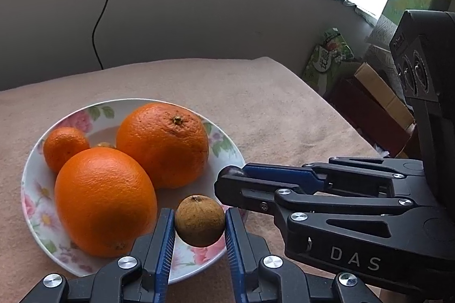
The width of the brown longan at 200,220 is 0.024 m.
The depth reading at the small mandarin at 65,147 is 0.163 m.
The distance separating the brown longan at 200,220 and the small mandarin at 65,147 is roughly 0.117 m.
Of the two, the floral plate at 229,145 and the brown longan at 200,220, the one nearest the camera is the brown longan.
